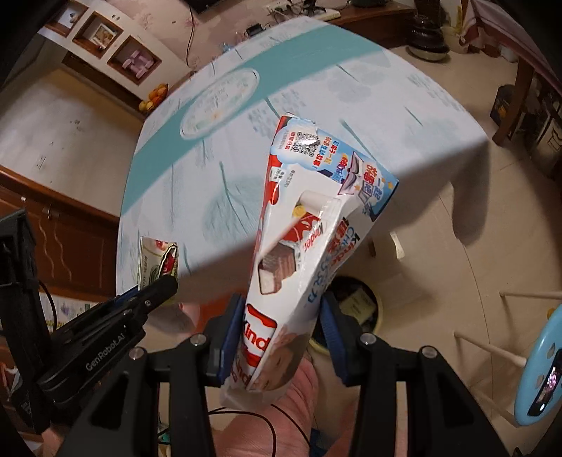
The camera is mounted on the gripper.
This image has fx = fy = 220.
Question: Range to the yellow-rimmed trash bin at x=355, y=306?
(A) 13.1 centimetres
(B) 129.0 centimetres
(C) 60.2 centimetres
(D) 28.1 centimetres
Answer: (C)

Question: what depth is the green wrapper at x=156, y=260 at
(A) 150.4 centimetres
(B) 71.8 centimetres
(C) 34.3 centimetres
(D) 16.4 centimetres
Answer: (D)

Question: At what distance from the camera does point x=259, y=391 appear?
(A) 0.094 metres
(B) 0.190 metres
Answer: (A)

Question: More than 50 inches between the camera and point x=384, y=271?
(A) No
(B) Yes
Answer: (A)

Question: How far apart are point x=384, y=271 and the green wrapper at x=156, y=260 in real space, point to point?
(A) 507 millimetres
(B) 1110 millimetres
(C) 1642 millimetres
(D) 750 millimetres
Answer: (D)

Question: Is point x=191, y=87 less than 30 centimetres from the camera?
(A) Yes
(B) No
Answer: (B)

